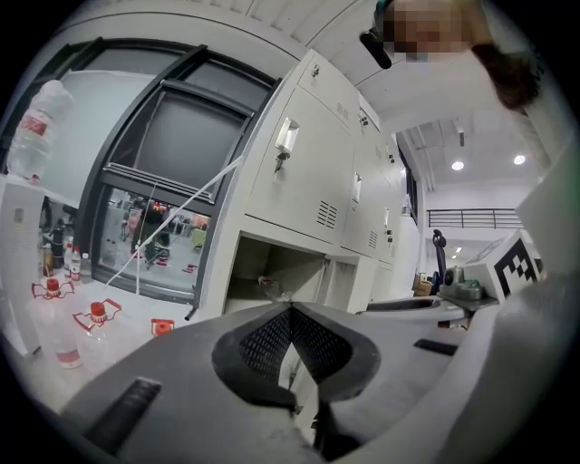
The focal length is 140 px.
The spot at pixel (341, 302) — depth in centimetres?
about 31.4 centimetres
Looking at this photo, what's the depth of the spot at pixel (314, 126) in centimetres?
about 33.9 centimetres
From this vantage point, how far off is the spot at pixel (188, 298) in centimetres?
about 74.4 centimetres
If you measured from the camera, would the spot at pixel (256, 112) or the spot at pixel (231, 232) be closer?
the spot at pixel (231, 232)
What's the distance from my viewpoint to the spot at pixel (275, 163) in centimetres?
about 27.6 centimetres
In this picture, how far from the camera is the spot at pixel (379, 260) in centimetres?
about 56.4 centimetres
